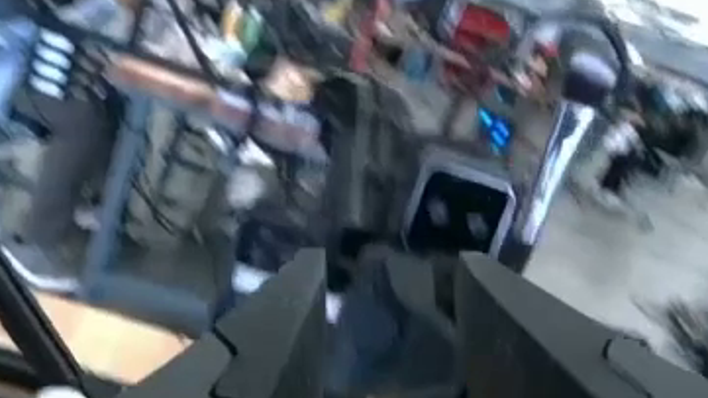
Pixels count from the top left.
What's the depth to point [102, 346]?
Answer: Roughly 60.7 centimeters.
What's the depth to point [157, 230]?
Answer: Roughly 231.6 centimeters.
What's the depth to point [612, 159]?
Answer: Roughly 492.6 centimeters.
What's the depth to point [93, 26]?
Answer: Roughly 181.9 centimeters.
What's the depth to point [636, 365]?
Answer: Roughly 6.9 centimeters.
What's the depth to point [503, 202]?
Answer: Roughly 29.2 centimeters.
